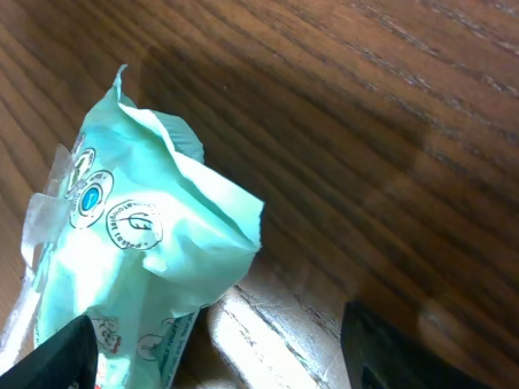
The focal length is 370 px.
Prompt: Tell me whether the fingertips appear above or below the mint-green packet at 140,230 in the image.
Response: Below

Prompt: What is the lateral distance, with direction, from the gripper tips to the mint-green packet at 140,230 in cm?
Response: 1.5 centimeters left

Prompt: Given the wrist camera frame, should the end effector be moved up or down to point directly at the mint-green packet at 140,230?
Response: Up

